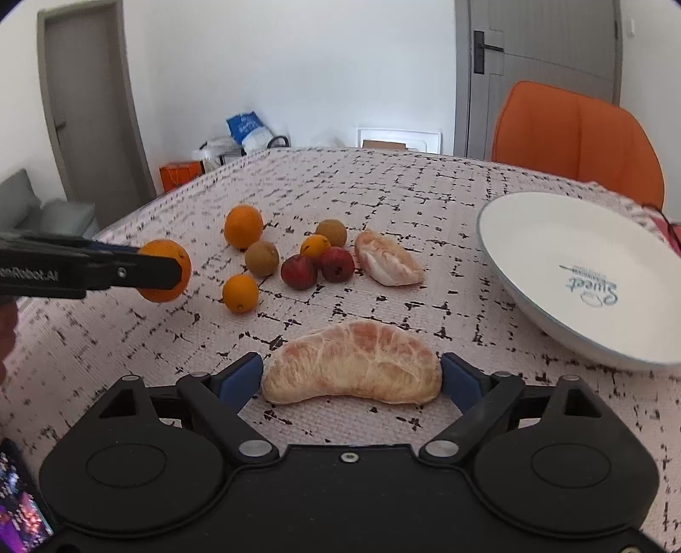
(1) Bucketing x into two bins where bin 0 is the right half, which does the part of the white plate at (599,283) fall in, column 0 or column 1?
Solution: column 0
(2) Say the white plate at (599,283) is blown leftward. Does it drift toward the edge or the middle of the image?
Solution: the middle
